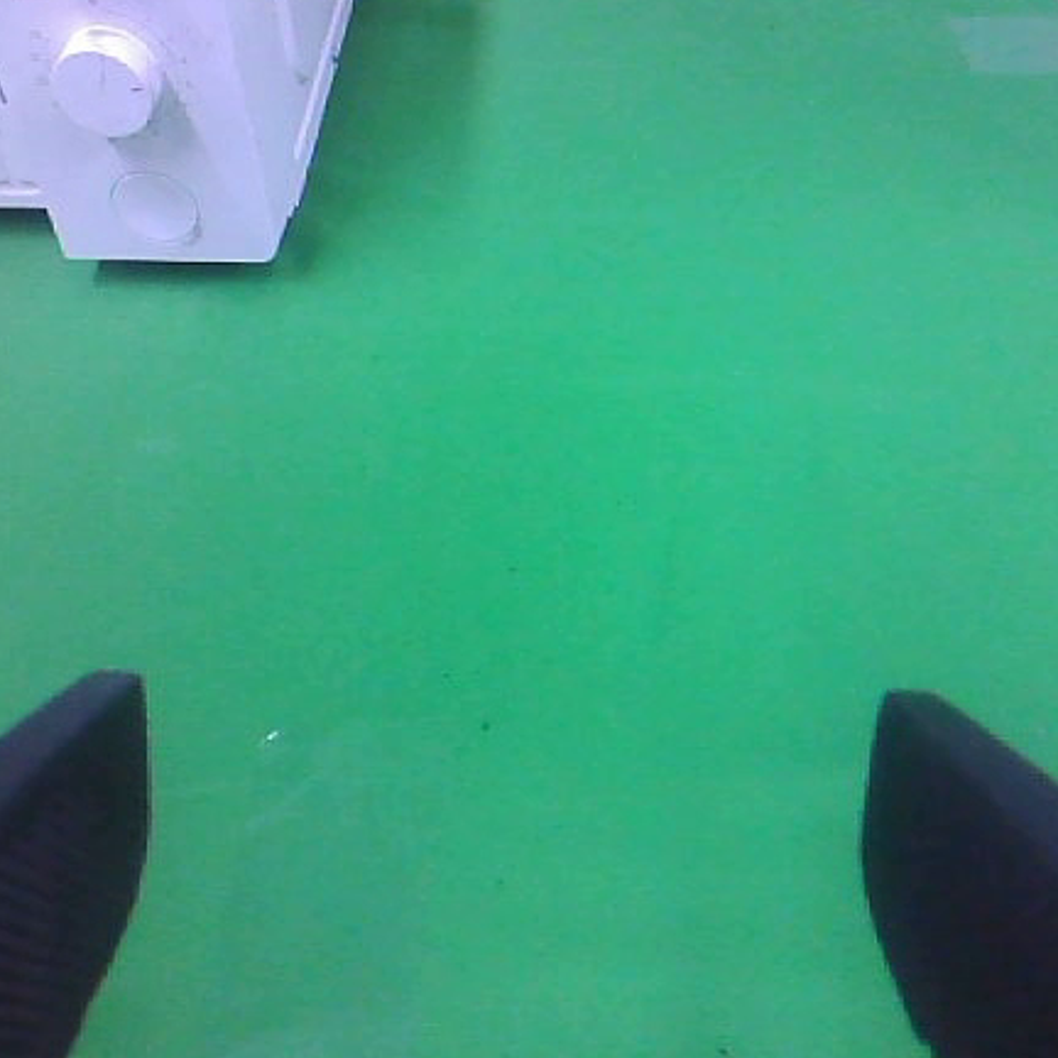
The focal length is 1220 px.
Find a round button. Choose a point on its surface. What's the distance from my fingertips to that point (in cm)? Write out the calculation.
Where the fingertips would meet: pixel (522, 766), depth ≈ 12.0 cm
Round button: pixel (108, 77), depth ≈ 43.7 cm
Ahead = object depth - fingertip depth = 43.7 - 12.0 = 31.7 cm
Right of the fingertips ≈ -14.6 cm
Down from the fingertips ≈ -16.3 cm
Distance = sqrt(ahead^2 + right^2 + down^2) = sqrt(31.7^2 + (-14.6)^2 + (-16.3)^2) = 38.5 cm
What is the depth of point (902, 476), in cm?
45.5
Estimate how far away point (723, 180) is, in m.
0.57
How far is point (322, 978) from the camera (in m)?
0.34
